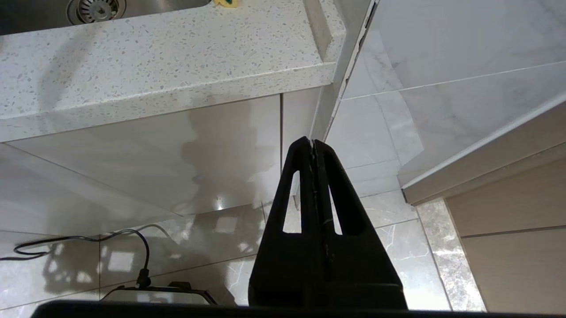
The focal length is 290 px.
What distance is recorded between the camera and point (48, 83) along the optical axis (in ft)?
0.922

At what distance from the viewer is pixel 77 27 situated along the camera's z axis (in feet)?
0.992

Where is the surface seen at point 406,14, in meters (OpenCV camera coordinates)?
(0.109, -0.130, 0.251)

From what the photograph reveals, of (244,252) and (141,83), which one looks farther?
(244,252)

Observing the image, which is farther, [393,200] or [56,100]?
[393,200]

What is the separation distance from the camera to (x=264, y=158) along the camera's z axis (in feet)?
1.876

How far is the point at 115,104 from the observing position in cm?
28.3

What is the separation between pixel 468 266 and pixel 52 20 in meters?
1.444

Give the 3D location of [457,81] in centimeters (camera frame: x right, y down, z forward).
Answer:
(23.1, -10.6, 37.6)

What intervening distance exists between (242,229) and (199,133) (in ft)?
2.626

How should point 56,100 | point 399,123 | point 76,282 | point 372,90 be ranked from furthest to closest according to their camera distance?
1. point 76,282
2. point 399,123
3. point 372,90
4. point 56,100

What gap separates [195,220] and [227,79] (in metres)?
0.952

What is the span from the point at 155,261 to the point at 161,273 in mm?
51

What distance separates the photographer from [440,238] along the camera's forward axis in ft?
3.674

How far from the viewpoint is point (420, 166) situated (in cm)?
81.2

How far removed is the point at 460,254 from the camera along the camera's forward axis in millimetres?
1093

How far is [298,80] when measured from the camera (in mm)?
312

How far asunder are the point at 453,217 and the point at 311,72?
1.076 meters

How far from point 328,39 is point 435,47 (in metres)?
0.120

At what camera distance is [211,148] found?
459mm

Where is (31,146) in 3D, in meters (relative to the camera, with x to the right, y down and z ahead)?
(-0.302, -0.017, 0.336)

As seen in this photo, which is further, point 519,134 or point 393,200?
point 393,200

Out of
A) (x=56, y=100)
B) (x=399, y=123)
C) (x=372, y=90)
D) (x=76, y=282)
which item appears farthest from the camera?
(x=76, y=282)
